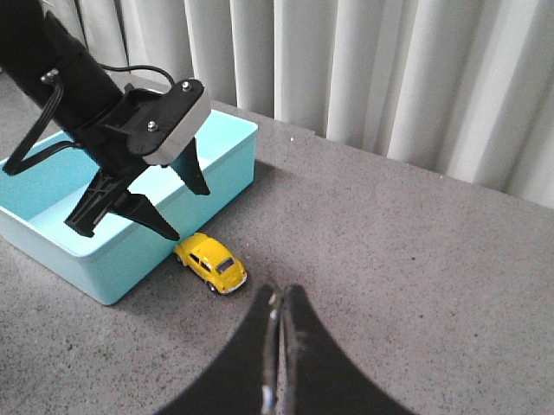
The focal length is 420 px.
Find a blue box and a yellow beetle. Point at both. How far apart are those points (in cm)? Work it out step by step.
Blue box: pixel (105, 264), depth ≈ 46.3 cm
Yellow beetle: pixel (201, 252), depth ≈ 52.5 cm
Difference across the image ≈ 9.3 cm
Depth difference = 52.5 − 46.3 = 6.2 cm
Distance = √(difference across the image² + depth difference²) = √(9.3² + 6.2²) = 11.2 cm
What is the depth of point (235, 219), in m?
0.624
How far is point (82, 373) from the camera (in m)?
0.444
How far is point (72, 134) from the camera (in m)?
0.325
